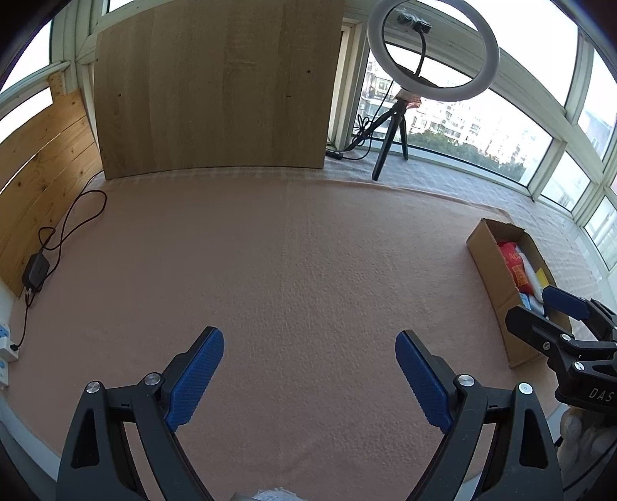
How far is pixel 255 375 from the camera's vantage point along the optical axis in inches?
8.64

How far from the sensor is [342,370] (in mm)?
232

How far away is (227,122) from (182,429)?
49.8cm

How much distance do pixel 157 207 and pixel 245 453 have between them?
406 millimetres

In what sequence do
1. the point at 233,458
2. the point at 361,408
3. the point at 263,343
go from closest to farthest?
the point at 233,458 < the point at 361,408 < the point at 263,343

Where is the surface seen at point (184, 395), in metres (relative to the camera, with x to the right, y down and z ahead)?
(-0.045, 0.047, 0.066)

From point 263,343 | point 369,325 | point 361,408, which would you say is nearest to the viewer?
point 361,408

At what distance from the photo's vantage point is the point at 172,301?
0.843 ft

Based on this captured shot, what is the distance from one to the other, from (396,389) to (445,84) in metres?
0.56

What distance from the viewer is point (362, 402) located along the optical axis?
0.693 ft

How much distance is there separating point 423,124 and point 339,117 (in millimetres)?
273

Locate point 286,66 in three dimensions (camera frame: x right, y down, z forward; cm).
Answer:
(-4.3, -36.3, 32.5)

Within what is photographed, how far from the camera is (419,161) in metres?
0.59

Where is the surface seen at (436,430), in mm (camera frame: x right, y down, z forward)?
(142, 188, 188)

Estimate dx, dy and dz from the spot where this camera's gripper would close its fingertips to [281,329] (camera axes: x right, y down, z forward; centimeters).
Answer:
(-3.1, 3.9, 12.5)

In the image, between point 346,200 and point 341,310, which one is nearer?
point 341,310

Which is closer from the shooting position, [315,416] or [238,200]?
[315,416]

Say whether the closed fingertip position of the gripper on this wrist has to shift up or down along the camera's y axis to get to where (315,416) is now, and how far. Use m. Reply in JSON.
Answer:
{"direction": "down", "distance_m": 0.116}

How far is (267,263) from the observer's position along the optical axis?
1.013 ft

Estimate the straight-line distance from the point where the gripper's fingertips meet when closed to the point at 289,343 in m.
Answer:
0.13

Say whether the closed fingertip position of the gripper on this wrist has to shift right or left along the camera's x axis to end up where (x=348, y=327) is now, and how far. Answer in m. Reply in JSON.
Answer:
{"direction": "right", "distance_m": 0.045}

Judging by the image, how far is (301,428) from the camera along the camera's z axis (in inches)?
7.49

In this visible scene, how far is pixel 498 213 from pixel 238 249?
2.140 ft

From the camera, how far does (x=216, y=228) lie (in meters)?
0.34

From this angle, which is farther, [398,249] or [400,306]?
[398,249]

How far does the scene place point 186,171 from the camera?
0.43 metres

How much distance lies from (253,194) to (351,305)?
10.08 inches
